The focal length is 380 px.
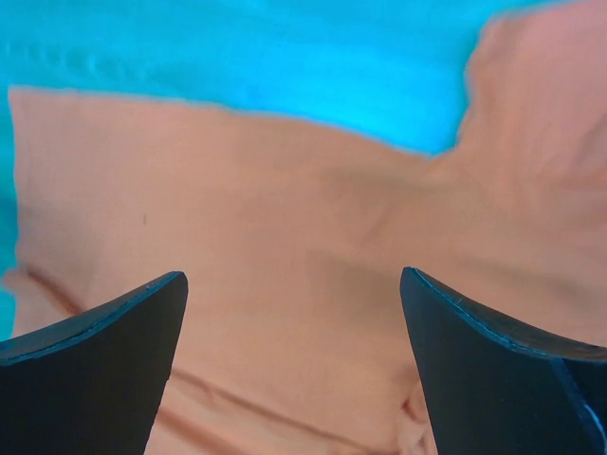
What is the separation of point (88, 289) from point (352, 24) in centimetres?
31.0

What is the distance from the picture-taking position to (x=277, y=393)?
278 mm

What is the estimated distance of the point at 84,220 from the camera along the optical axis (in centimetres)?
33.1

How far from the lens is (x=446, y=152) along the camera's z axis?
217 mm

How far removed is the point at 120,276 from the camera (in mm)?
323

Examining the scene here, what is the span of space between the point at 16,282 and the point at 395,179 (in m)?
0.388

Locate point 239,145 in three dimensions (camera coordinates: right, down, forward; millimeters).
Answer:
(-47, -60, 266)

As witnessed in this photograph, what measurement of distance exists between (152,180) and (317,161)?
140 millimetres

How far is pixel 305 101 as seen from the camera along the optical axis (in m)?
0.244

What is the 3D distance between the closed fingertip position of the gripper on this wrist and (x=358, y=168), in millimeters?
112

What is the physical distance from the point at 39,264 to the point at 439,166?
1.225 ft

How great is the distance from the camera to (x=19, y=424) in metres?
0.064

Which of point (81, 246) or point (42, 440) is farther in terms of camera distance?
point (81, 246)

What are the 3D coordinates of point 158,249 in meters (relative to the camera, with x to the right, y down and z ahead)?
(-0.119, 0.016, 0.304)

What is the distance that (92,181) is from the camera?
32.2 cm

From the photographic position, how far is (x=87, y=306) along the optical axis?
0.343 meters

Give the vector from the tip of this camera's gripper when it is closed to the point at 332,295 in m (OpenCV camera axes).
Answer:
(0.023, 0.025, 0.104)

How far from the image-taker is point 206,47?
267 millimetres

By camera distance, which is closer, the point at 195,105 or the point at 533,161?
the point at 533,161

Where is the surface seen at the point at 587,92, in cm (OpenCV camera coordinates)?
(14.4, -7.1, 18.9)

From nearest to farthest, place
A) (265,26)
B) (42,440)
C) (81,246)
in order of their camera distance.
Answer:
(42,440) → (265,26) → (81,246)

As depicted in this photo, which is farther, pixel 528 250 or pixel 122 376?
pixel 528 250

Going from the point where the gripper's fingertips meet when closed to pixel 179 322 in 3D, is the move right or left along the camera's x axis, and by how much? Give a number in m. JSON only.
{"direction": "left", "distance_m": 0.043}

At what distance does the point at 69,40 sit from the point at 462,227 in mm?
345

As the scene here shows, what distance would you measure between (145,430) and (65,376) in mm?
47

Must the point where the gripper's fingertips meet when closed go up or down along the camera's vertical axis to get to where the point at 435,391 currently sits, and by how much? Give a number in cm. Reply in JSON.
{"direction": "down", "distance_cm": 2.9}

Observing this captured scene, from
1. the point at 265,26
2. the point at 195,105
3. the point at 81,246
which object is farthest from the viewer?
the point at 81,246
